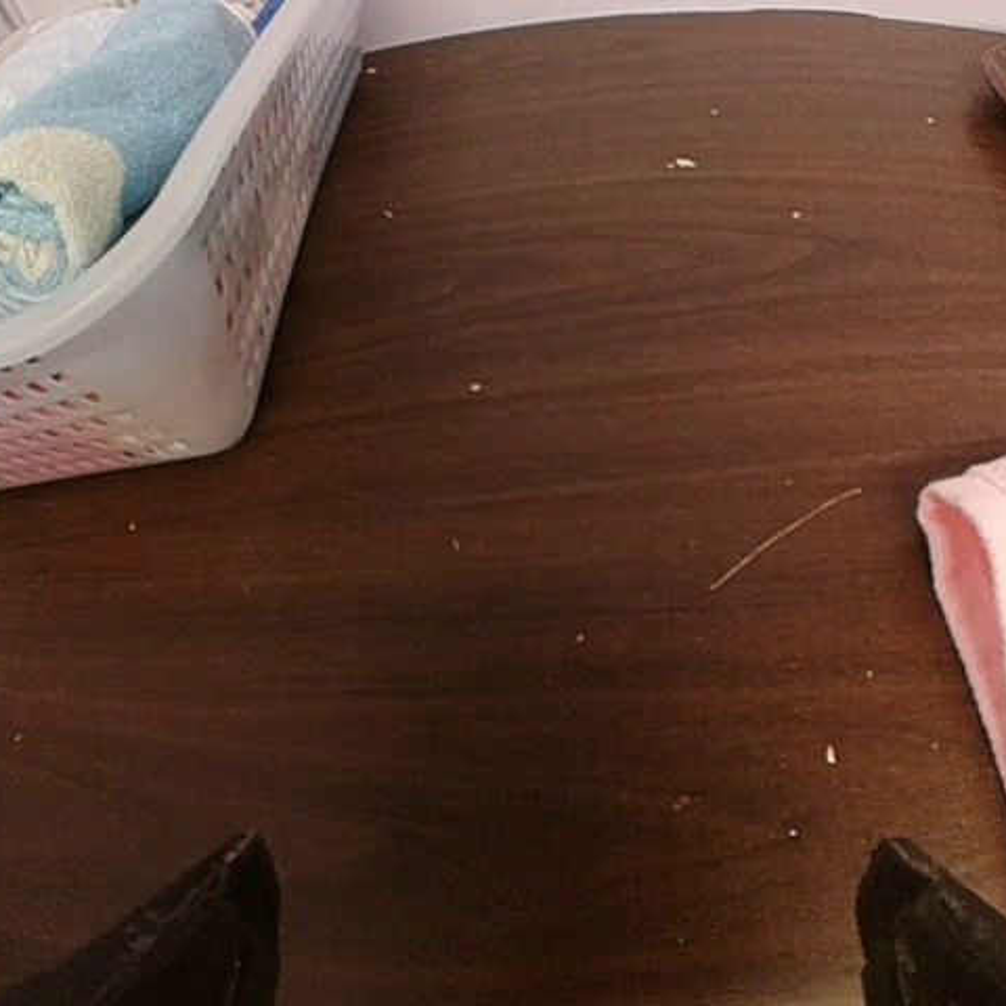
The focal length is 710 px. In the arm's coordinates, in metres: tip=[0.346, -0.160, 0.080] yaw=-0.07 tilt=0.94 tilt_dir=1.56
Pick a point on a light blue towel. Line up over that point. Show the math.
Light blue towel: pixel (61, 168)
Spot straight below the gripper: (593, 888)
Offset right in the image ≈ -0.111 m
Offset up in the image ≈ 0.131 m
Image right, in the arm's axes = (cos(yaw), sin(yaw)) = (cos(-0.07), sin(-0.07)) = (0.998, -0.070)
Image up, in the arm's axes = (-sin(yaw), cos(yaw)) = (0.070, 0.998)
Move = offset right * image right + offset up * image up = -0.111 * (0.998, -0.070) + 0.131 * (0.070, 0.998) = (-0.102, 0.139) m
Goal = tip + move = (0.346, -0.160) + (-0.102, 0.139) = (0.244, -0.021) m
Length of the move = sqrt((-0.102)^2 + 0.139^2) = 0.172 m
Lined up already (within 0.02 m)? 0.172 >= 0.02, so no
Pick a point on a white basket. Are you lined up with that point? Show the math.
White basket: pixel (187, 357)
Spot straight below the gripper: (593, 888)
Offset right in the image ≈ -0.105 m
Offset up in the image ≈ 0.124 m
Image right, in the arm's axes = (cos(yaw), sin(yaw)) = (cos(-0.07), sin(-0.07)) = (0.998, -0.070)
Image up, in the arm's axes = (-sin(yaw), cos(yaw)) = (0.070, 0.998)
Move = offset right * image right + offset up * image up = -0.105 * (0.998, -0.070) + 0.124 * (0.070, 0.998) = (-0.096, 0.131) m
Goal = tip + move = (0.346, -0.160) + (-0.096, 0.131) = (0.250, -0.029) m
Length of the move = sqrt((-0.096)^2 + 0.131^2) = 0.162 m
Lined up (within 0.02 m)? 0.162 >= 0.02, so no
